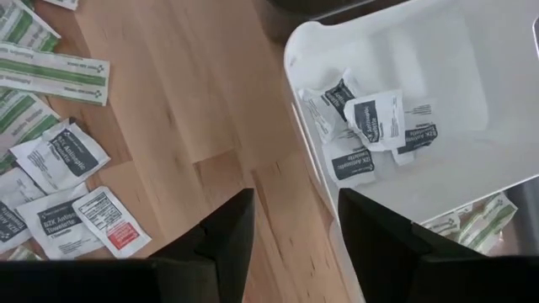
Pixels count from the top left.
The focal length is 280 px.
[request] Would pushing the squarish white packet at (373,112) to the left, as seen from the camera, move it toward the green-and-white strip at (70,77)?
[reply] yes
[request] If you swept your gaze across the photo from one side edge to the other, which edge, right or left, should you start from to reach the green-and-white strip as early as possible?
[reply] left
